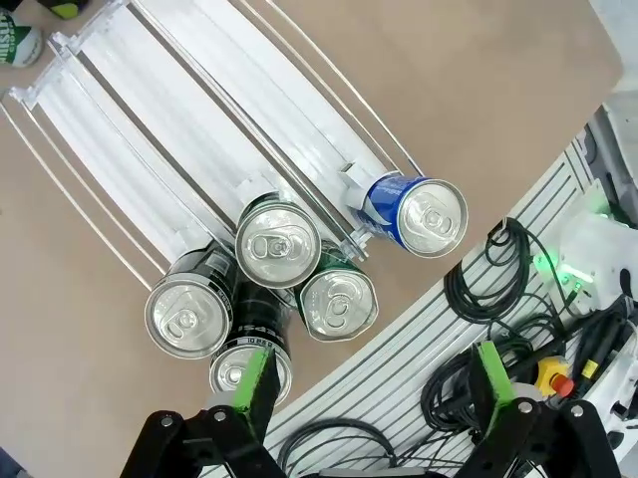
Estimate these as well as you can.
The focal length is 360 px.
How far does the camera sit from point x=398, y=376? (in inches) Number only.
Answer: 22.9
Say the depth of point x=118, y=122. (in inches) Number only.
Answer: 11.9
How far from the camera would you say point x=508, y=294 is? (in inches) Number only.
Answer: 22.4
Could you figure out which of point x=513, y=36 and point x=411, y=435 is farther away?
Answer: point x=411, y=435
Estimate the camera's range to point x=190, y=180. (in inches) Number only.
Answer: 12.7
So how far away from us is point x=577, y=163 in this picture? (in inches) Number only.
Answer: 21.5
